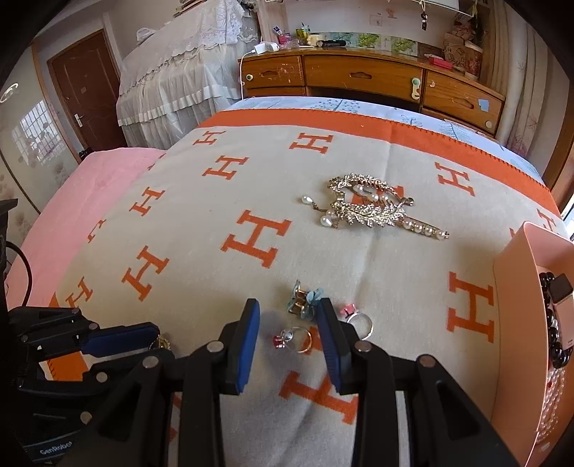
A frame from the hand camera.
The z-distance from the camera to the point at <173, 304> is 5.7 inches.
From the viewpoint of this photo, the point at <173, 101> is 39.5 inches away.
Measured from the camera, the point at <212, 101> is 36.3 inches away.
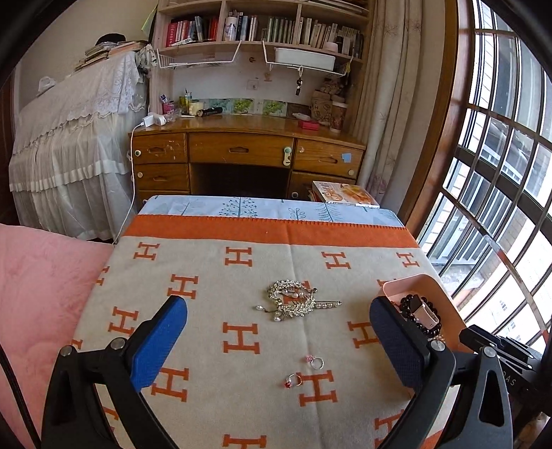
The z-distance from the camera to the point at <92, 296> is 9.7 inches.
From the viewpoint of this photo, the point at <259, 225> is 17.4 inches away.
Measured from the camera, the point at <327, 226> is 18.2 inches away.
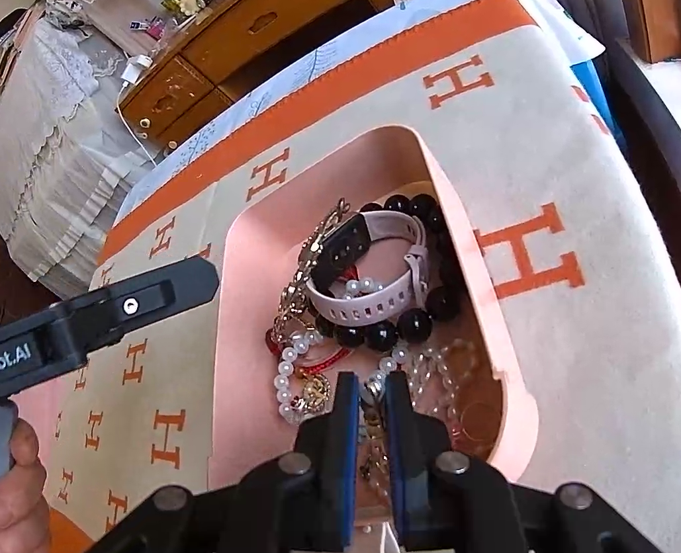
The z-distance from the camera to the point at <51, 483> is 15.7 inches.
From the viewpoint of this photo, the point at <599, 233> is 5.8 inches away.
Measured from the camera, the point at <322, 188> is 8.9 inches away.
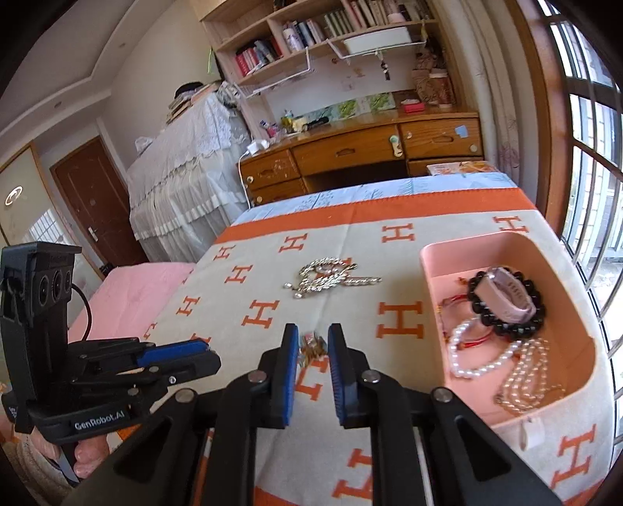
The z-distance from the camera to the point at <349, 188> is 20.0 inches.
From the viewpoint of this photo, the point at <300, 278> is 12.8 inches away.
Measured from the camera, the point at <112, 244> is 92.8 inches away.
